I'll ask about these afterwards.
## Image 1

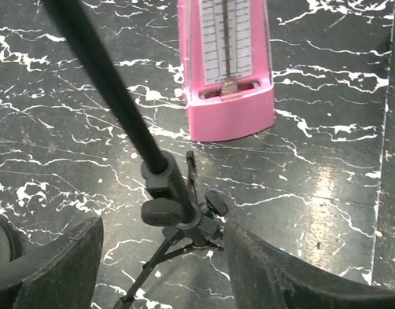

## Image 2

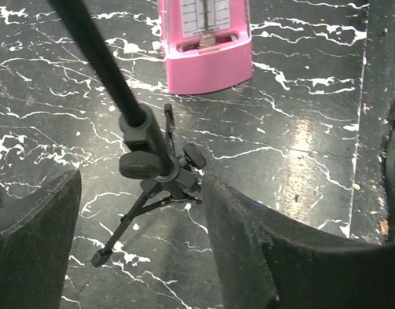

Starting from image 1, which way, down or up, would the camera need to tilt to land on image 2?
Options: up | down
down
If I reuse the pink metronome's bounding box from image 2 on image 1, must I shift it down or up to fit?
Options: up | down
down
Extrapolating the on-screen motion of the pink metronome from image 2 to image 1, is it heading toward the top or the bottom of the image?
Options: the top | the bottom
the bottom
